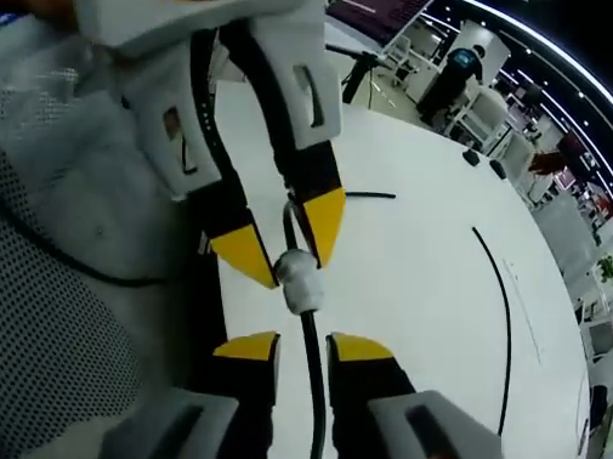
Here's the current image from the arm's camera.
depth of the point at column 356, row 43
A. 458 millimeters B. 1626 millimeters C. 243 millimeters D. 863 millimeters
A
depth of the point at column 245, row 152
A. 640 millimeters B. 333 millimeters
B
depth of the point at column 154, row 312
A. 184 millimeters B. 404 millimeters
A
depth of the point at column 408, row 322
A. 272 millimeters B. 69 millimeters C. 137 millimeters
A
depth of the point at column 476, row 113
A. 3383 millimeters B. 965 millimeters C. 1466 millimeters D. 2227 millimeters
D
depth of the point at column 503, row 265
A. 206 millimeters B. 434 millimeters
B
